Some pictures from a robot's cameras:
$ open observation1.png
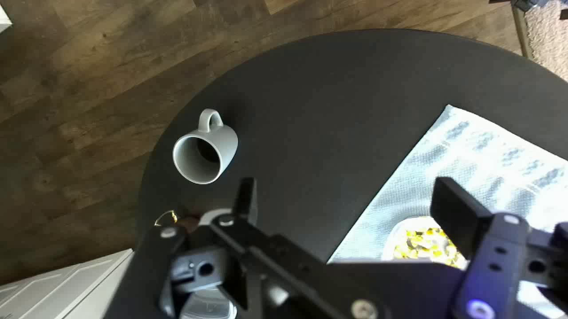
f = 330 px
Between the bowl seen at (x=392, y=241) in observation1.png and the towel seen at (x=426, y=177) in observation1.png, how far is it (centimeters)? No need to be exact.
Best guess: 14 centimetres.
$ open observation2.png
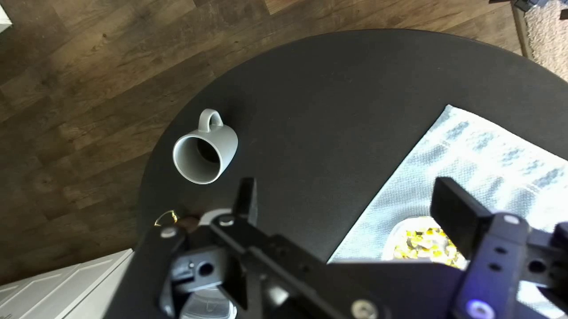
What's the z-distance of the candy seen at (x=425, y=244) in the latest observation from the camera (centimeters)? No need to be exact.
About 61 centimetres from the camera.
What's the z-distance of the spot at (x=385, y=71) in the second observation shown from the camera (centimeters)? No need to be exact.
It's roughly 53 centimetres from the lens.
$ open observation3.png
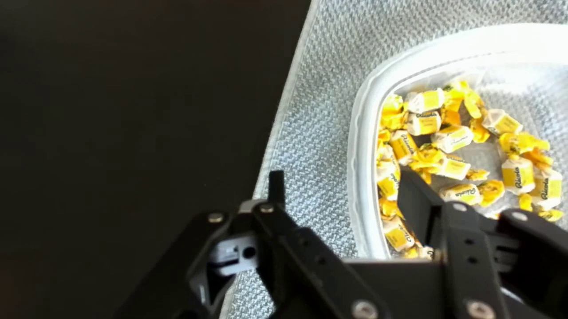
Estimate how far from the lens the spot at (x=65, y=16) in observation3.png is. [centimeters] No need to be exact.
Its depth is about 25 centimetres.
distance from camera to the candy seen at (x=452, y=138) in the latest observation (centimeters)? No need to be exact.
Looks like 21 centimetres.
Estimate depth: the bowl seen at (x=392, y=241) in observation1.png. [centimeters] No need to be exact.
I'd say 61 centimetres.
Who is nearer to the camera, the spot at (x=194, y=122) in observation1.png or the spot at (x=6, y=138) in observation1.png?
The spot at (x=194, y=122) in observation1.png is nearer the lens.
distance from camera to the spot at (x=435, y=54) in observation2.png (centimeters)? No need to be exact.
Roughly 50 centimetres from the viewpoint.
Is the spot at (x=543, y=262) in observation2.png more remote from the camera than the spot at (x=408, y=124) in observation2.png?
no
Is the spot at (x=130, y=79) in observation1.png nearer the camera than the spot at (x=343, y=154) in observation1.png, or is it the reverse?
The spot at (x=343, y=154) in observation1.png is closer.
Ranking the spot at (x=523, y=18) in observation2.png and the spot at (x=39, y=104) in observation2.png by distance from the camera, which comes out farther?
The spot at (x=39, y=104) in observation2.png, by depth.
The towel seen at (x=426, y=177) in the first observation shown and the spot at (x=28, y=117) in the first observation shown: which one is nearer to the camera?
The towel seen at (x=426, y=177) in the first observation shown, it seems.
